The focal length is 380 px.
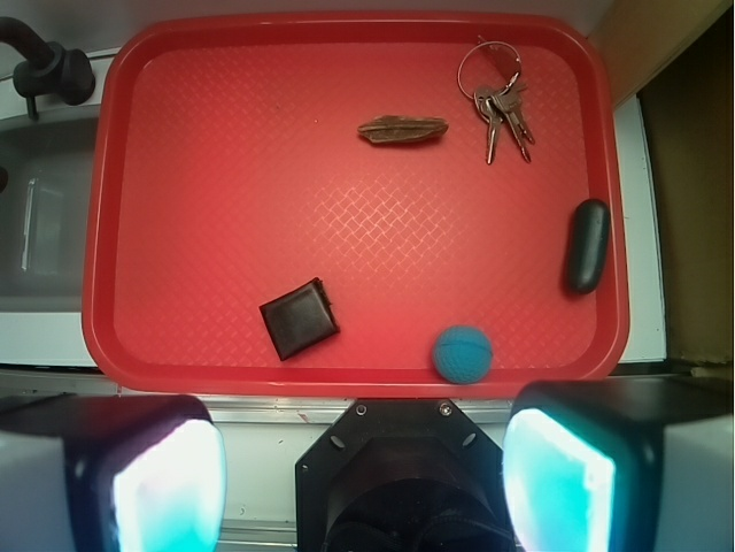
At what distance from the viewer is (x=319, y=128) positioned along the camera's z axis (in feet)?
1.001

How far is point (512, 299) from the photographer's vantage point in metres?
0.291

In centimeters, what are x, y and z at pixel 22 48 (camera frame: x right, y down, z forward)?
(-25.6, -18.2, 25.9)

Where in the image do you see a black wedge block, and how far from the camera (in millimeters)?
(299,317), 278 millimeters

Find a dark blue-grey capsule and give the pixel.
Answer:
(586, 245)

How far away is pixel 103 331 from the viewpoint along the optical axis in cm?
28.7

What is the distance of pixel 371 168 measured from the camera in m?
0.302

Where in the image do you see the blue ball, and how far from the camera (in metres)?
(464, 353), 0.259 metres

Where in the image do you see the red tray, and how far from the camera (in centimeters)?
[345, 373], 28.4 centimeters

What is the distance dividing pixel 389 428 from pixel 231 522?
14.4cm

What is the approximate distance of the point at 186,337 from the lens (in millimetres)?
292

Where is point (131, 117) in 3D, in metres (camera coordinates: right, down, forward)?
(-0.185, -0.139, 0.309)

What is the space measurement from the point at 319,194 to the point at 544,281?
18.9 cm

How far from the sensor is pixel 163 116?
12.16 inches

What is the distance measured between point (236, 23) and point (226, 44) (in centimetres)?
1.9

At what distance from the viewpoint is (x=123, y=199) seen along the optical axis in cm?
30.3

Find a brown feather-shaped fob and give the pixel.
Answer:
(402, 130)

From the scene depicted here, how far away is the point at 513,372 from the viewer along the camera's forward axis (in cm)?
28.2

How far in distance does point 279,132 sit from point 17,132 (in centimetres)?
24.3
